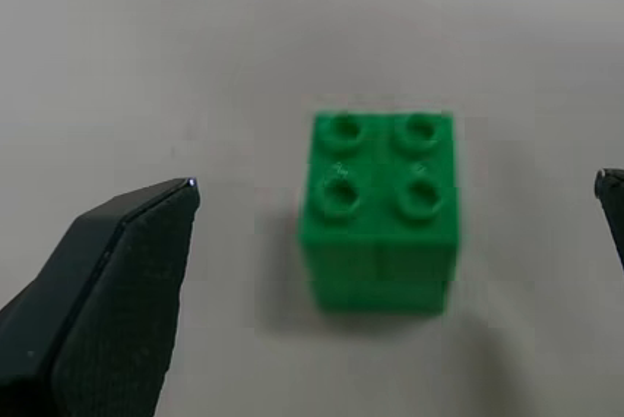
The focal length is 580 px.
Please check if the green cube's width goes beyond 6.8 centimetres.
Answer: No.
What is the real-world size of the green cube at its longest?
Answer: 4.7 centimetres.
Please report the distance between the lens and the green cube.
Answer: 11.8 centimetres.
